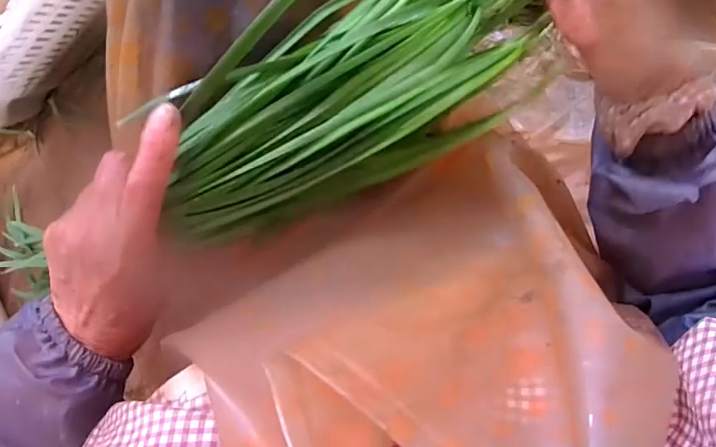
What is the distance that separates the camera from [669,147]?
22.0 centimetres

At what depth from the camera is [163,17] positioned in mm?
229

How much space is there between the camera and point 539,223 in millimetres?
210

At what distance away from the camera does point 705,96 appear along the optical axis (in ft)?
0.61

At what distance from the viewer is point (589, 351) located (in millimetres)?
172

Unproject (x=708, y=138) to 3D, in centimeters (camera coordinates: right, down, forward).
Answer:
(17.7, -3.4, 21.0)

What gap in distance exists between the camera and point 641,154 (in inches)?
9.11

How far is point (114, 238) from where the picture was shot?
0.24 meters

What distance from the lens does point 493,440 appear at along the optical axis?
0.17 meters

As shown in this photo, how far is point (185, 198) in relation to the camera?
0.804ft
